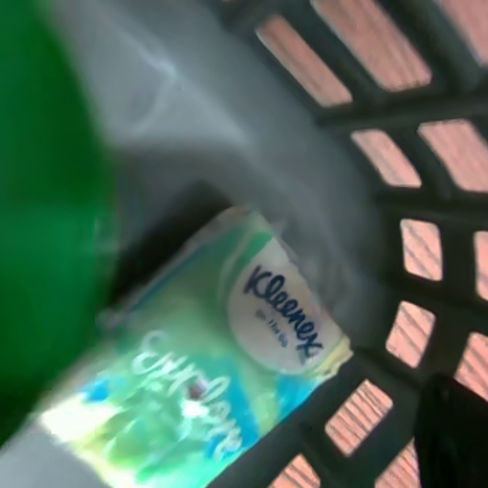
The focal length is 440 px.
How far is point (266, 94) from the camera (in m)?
0.13
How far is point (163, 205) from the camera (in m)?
0.14
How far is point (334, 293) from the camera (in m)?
0.14
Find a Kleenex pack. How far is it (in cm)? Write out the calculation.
Position in the image: (216, 358)
Endpoints: (87, 463), (298, 274)
Size in the image = sqrt((298 - 87)^2 + (463 - 274)^2) = 283 px
Real size ≈ 7.3 cm
Depth = focal length * real size / size in the image = 440 * 7.3 / 283 = 11.3 cm
